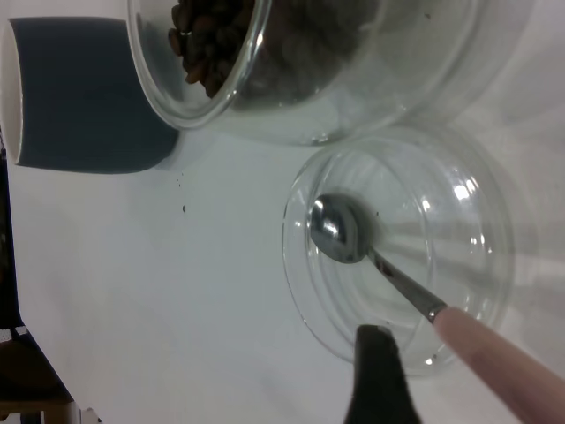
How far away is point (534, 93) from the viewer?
0.486 ft

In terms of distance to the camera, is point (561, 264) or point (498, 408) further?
point (498, 408)

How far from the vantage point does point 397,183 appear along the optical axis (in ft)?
0.627

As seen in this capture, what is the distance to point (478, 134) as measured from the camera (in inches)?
6.43

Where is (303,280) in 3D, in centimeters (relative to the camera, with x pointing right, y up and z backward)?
(1.2, -2.9, -24.3)

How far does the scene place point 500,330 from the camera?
0.537ft

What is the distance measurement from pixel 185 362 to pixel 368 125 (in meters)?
0.228

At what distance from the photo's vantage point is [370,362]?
0.105 meters

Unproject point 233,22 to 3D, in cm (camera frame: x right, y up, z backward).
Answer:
(-1.2, 5.2, -14.6)

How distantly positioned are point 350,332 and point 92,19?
0.749 ft

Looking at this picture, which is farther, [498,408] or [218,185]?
[218,185]

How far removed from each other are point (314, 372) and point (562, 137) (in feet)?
0.483

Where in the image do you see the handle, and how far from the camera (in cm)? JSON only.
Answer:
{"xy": [504, 367], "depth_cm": 11.7}

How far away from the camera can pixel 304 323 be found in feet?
0.808

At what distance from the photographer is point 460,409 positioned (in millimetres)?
179

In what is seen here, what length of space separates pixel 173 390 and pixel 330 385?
7.25 inches

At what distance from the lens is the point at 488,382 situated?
0.119m

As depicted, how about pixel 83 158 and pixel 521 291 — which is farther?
pixel 83 158
